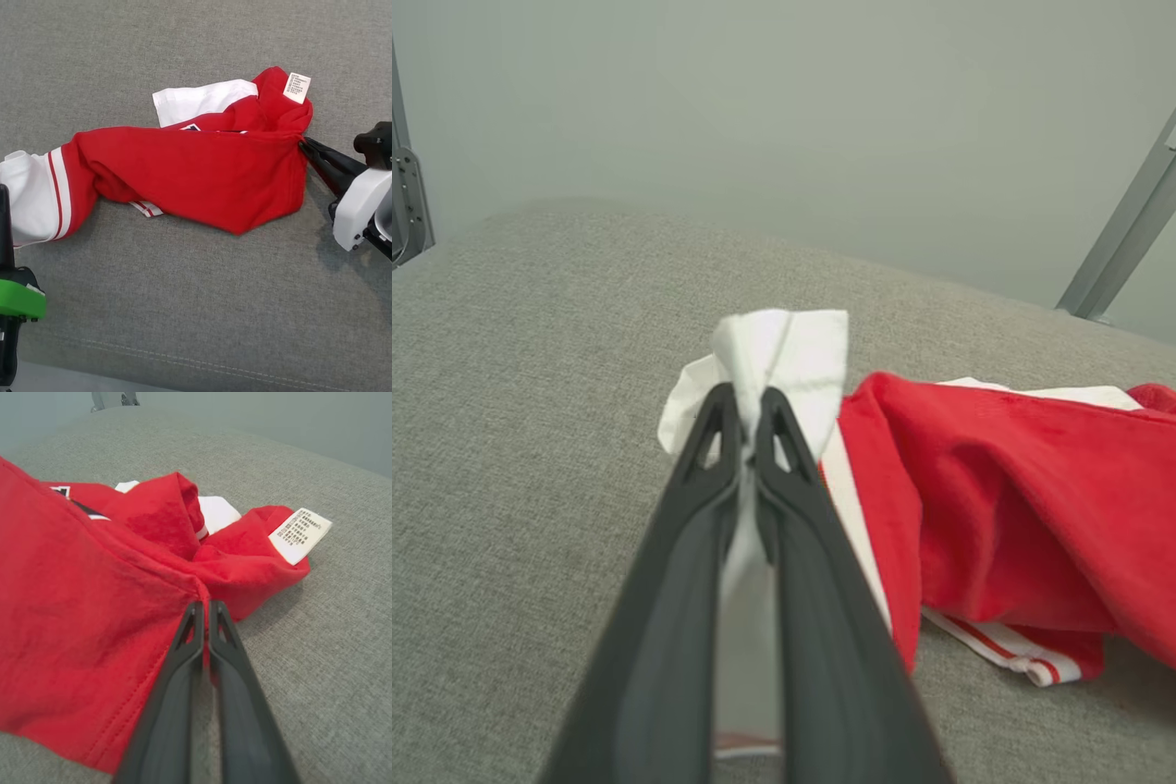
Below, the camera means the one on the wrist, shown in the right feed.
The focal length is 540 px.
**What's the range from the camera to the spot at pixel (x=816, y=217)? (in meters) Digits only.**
0.647

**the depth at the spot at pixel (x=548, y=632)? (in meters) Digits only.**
0.165

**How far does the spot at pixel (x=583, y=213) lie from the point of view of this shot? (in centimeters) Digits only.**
37.6

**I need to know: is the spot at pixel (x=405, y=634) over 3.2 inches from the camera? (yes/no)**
Yes

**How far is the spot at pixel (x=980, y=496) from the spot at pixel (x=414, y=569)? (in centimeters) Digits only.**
19.0

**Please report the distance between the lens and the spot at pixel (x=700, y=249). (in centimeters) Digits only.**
36.7

